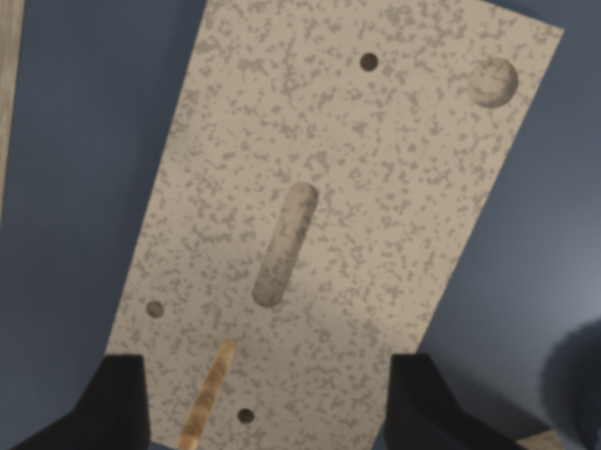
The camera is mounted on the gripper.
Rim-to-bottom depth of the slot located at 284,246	0.4 centimeters
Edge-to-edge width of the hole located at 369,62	0.6 centimeters
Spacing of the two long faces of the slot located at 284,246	1.1 centimeters
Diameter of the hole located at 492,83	1.5 centimeters
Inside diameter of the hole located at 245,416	0.7 centimeters
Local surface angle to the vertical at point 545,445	0 degrees
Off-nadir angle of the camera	15 degrees
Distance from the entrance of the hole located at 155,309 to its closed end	0.3 centimeters
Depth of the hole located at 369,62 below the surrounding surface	0.5 centimeters
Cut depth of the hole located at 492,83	0.3 centimeters
